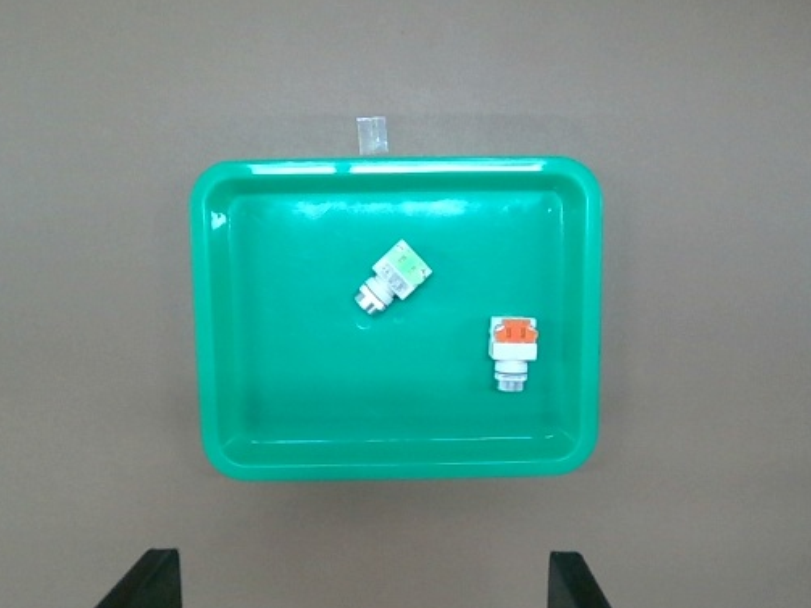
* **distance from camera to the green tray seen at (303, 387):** 54.3 cm
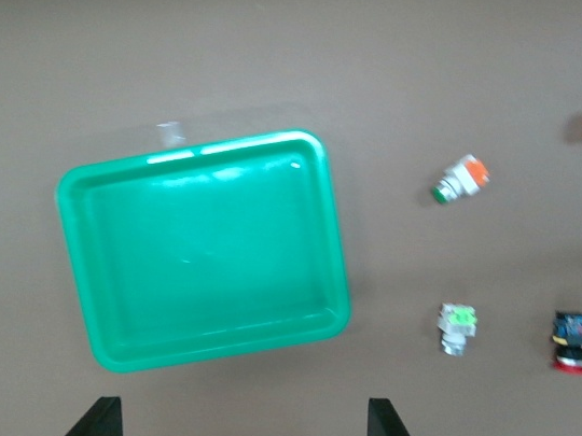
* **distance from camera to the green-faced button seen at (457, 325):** 53.5 cm
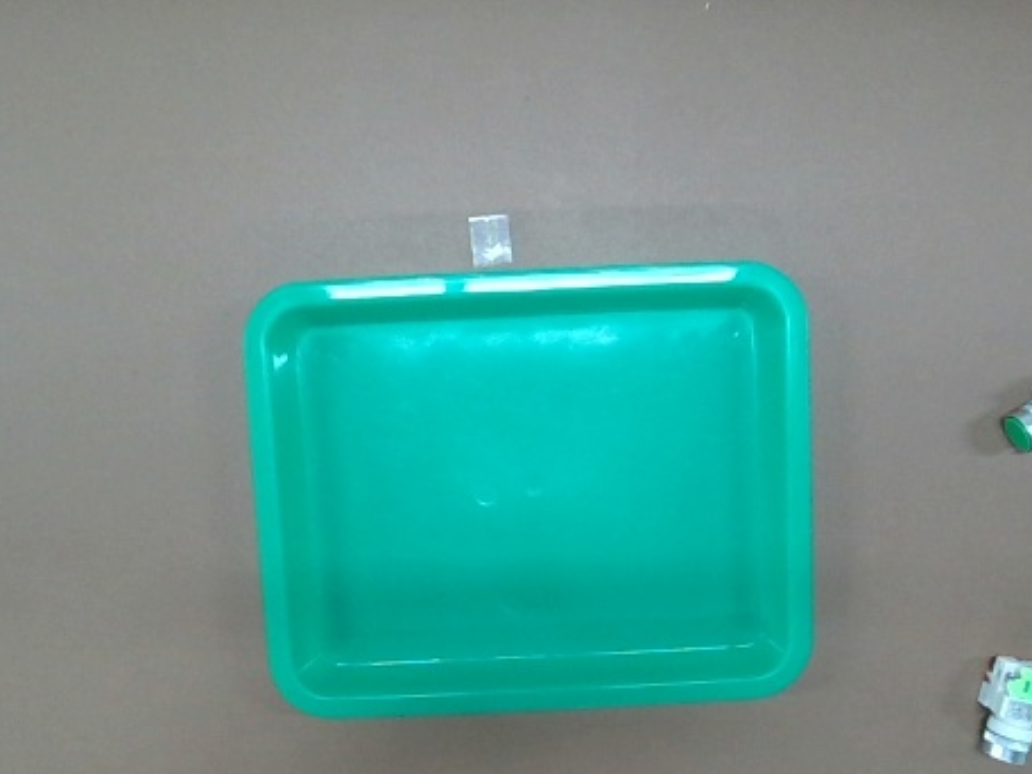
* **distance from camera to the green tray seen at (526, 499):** 54.9 cm
